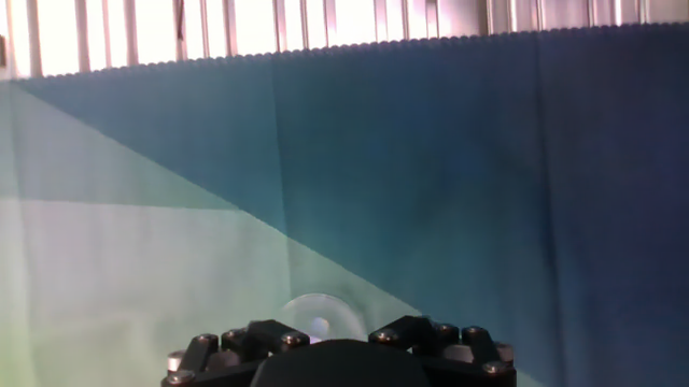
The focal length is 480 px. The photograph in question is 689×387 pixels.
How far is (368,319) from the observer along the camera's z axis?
369mm

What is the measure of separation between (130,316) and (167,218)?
0.080m

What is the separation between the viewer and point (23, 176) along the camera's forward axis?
378mm

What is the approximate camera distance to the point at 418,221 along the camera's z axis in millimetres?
367

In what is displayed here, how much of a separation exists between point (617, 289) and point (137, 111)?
0.385 metres

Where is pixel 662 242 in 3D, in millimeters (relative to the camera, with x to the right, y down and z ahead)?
(232, 39, 361)

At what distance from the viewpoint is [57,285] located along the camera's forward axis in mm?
378

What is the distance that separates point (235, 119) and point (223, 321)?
0.508 feet

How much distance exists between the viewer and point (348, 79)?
36.9cm

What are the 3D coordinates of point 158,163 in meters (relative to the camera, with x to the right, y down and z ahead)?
(-0.145, -0.019, 0.374)

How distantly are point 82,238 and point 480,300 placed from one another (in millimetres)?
308

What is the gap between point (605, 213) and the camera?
14.26 inches

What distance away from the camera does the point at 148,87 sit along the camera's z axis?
37.4cm

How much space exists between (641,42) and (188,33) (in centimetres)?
34.0

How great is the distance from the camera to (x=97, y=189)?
376mm

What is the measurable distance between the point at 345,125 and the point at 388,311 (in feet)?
0.476

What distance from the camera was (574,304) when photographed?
1.192ft

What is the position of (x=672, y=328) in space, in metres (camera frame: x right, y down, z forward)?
(0.240, 0.103, 0.361)
